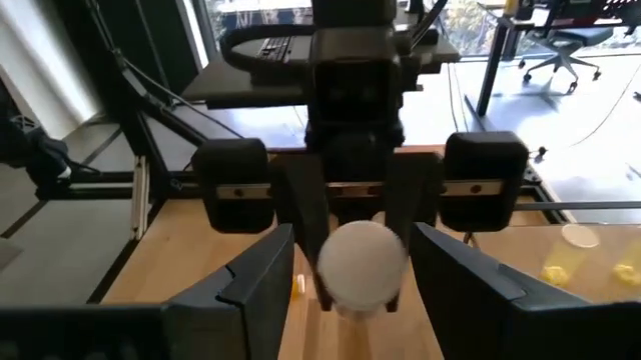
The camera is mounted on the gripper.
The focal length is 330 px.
My fingers need to get to the white cap @ 362,264. Left or right, up or down, forward or back, by how much each?
right: 0 mm, down: 1 mm, back: 14 mm
